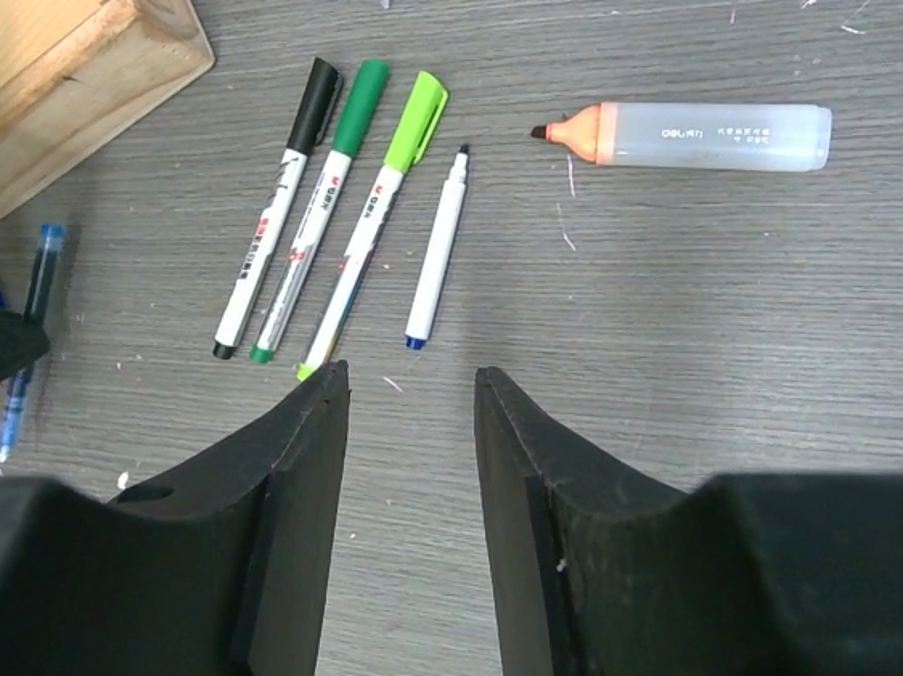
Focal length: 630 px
Q: What's the sideways correction so the jaws line up with the blue pen near (50, 243)?
A: 0.187 m left
Q: Tell me whether the jaws would still fall short of the blue pen near (50, 243) once pushed 0.3 m along their axis. Answer yes or no.
A: no
